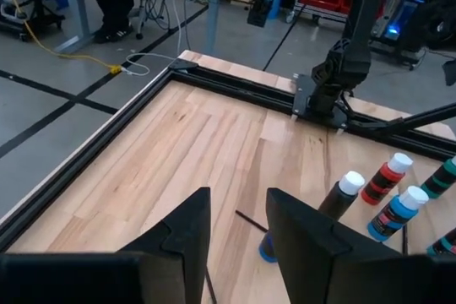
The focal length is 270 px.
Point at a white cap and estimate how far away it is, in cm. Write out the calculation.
Position in the image: (352, 181)
Opposite edges: (343, 192), (358, 174)
Apparent size = sqrt((358 - 343)^2 + (192 - 174)^2) = 23 px
Actual size ≈ 3.2 cm
Depth = focal length * actual size / apparent size = 270 * 3.2 / 23 = 37.6 cm
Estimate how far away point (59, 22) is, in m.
2.625
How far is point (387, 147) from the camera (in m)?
0.608
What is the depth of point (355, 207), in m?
0.463
